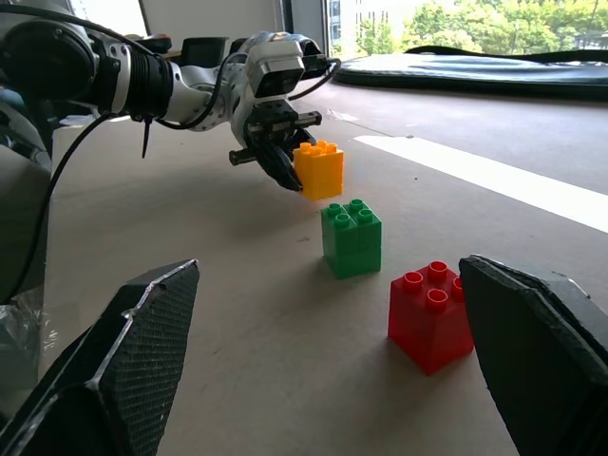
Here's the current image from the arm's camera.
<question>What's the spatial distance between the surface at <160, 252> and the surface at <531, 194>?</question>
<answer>30.7 centimeters.</answer>
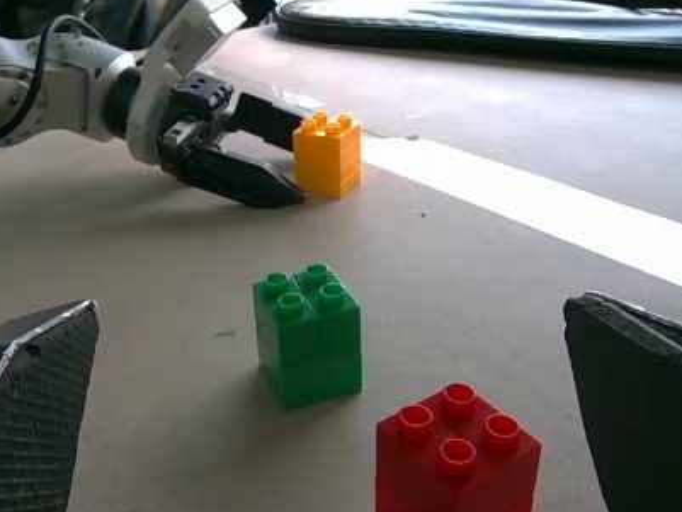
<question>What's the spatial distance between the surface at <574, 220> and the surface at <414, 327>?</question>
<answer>12.8 centimeters.</answer>
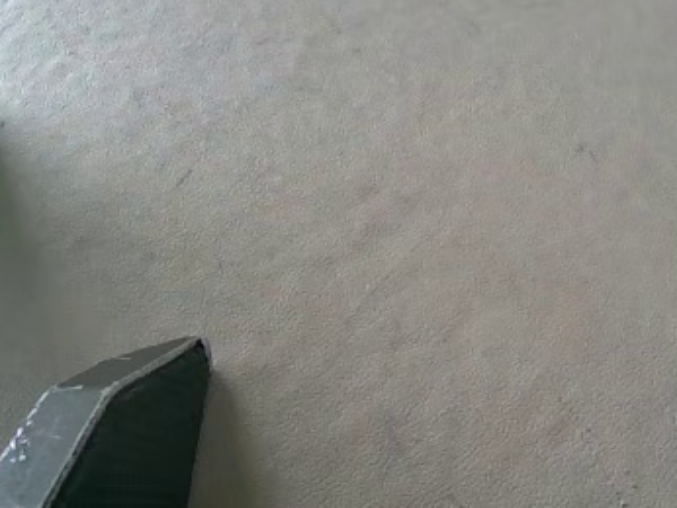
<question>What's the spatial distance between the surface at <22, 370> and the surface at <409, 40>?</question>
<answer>9.3 centimeters.</answer>
